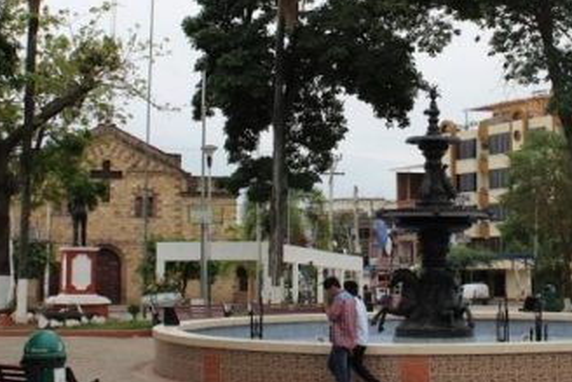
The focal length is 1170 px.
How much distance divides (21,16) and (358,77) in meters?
10.8

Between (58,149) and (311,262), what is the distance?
33.8 feet

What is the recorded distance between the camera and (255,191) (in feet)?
136

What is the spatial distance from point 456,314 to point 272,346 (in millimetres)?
5616

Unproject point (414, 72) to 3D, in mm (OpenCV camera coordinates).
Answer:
(4233, -3919, 38511)

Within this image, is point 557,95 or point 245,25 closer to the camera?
point 557,95

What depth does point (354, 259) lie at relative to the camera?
49969mm

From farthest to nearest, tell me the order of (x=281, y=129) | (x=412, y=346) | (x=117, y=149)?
(x=117, y=149) > (x=281, y=129) > (x=412, y=346)

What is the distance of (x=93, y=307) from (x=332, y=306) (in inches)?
937

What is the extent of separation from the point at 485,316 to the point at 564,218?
2758 cm

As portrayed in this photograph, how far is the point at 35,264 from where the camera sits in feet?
204

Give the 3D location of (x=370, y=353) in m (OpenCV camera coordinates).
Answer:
(1.17, 2.22, 16.19)

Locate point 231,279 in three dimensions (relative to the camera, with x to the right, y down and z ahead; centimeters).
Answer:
(-302, 494, 6646)

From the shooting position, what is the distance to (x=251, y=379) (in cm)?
1735

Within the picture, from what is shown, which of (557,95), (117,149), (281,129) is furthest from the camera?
(117,149)

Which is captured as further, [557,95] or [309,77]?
[309,77]

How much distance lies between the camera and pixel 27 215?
38165 millimetres

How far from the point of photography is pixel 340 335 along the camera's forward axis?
1566 cm

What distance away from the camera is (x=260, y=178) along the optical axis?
4123 cm

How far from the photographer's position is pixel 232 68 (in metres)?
38.7

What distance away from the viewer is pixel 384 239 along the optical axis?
31251 mm

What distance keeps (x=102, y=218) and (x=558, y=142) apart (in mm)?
25122

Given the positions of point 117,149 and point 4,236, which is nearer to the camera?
point 4,236
